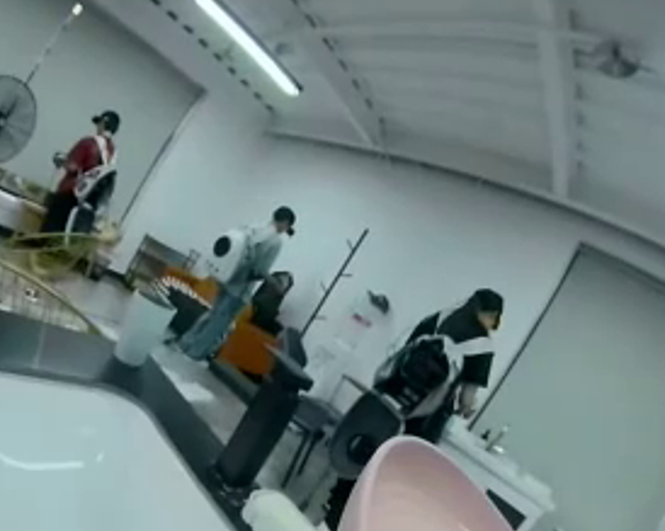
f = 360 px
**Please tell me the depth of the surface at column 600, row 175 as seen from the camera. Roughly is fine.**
2.5 m

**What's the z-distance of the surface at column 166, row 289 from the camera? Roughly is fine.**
3.7 m

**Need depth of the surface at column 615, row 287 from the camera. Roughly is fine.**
2.5 m

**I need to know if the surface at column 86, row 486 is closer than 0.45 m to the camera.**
Yes

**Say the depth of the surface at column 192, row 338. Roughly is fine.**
3.0 m

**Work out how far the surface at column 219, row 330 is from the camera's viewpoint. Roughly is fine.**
3.0 m

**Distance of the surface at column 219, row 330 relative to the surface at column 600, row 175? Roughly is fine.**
3.2 m

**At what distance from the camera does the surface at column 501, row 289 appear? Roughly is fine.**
2.8 m

